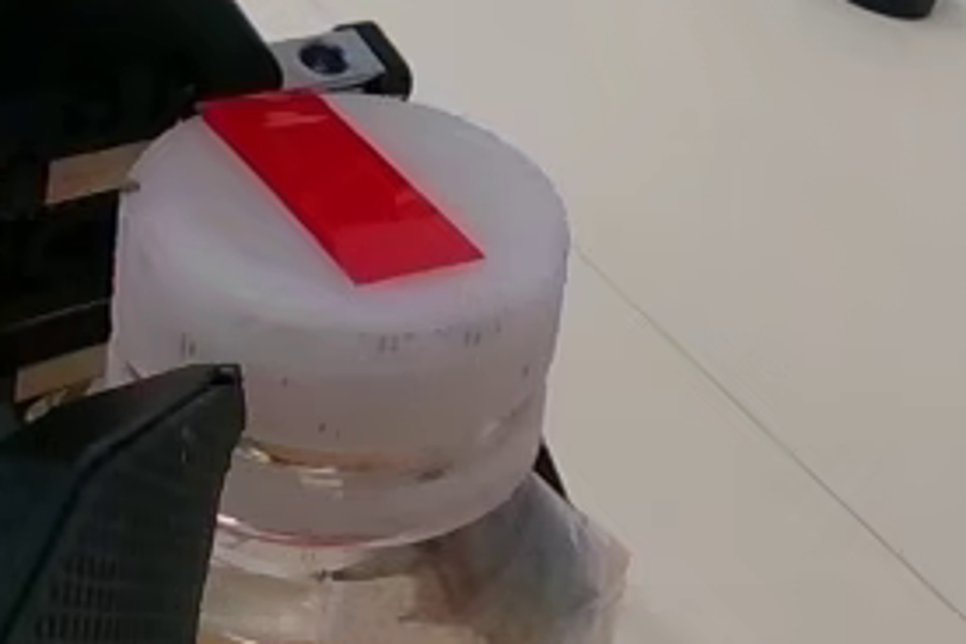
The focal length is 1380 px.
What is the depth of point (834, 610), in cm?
34.0
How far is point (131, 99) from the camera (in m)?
0.149
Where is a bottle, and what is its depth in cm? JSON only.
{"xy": [407, 610], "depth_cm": 13.4}
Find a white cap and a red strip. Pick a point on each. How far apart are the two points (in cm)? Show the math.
White cap: at (393, 390), depth ≈ 12.1 cm
Red strip: at (362, 208), depth ≈ 12.9 cm
Offset in the image plane ≈ 1.7 cm
Depth offset = 12.9 - 12.1 = 0.8 cm
Distance = sqrt(offset in the image plane^2 + depth offset^2) = sqrt(1.7^2 + 0.8^2) = 1.9 cm
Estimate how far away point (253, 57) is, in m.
0.158
